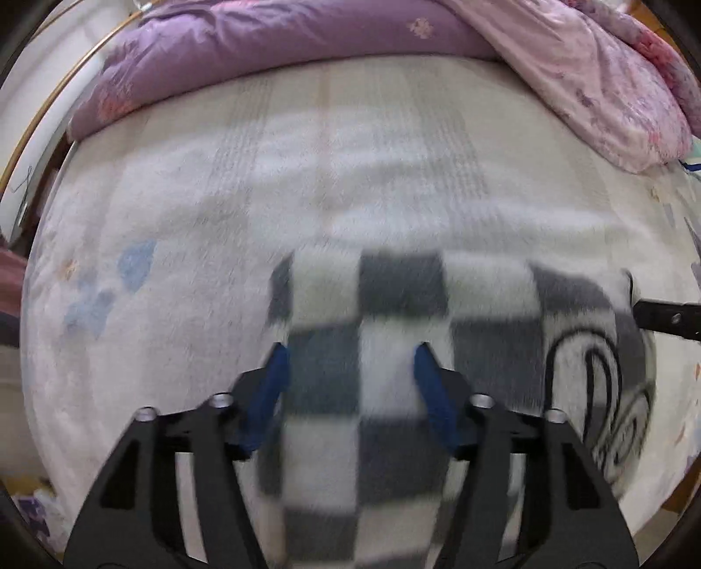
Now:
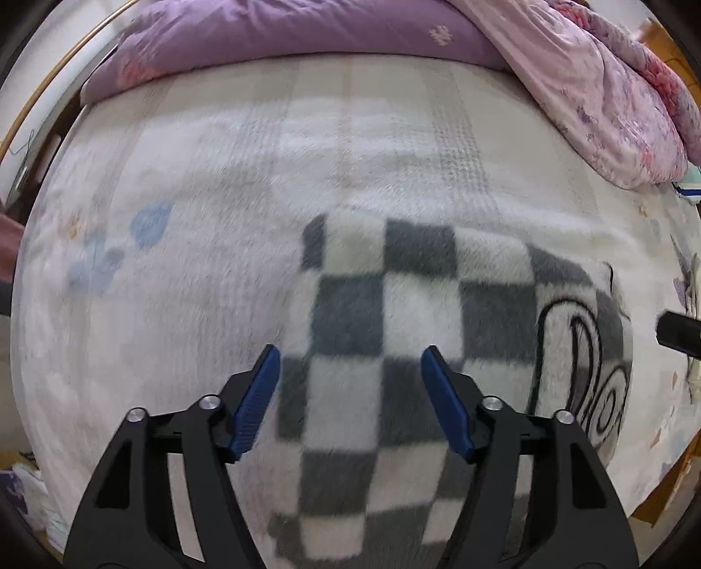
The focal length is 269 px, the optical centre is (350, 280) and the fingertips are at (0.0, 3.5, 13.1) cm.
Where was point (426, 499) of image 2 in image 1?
[421, 544]
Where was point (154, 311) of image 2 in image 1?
[145, 354]
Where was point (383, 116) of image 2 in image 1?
[365, 124]
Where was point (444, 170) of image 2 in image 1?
[437, 178]
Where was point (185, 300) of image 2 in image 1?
[173, 342]
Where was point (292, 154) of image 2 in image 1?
[268, 179]
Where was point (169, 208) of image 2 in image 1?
[152, 246]
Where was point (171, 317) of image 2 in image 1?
[162, 360]
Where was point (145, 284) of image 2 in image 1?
[135, 327]
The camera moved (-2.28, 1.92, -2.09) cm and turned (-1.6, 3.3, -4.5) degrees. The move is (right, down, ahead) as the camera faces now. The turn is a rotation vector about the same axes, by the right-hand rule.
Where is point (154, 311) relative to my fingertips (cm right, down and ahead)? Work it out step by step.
In image 1: (145, 354)
Lens distortion: too large to triangulate
Depth by eye: about 20.1 cm
Right of the camera: about -18.4 cm
Down from the camera: about 2.9 cm
Offset = (right, down, depth) - fingertips = (-18.4, 2.9, 20.1) - (0.0, 3.5, 13.1) = (-18.4, -0.6, 7.0) cm
Between the fingers? no
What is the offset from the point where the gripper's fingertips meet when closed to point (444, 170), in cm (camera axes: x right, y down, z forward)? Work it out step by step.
In image 1: (437, 178)
Lens distortion: too large to triangulate
Depth by eye: about 24.9 cm
Right of the camera: about 9.7 cm
Down from the camera: about -11.4 cm
Offset = (right, down, depth) - fingertips = (9.7, -11.4, 24.9) - (0.0, 3.5, 13.1) = (9.7, -14.9, 11.8) cm
Between the fingers? no
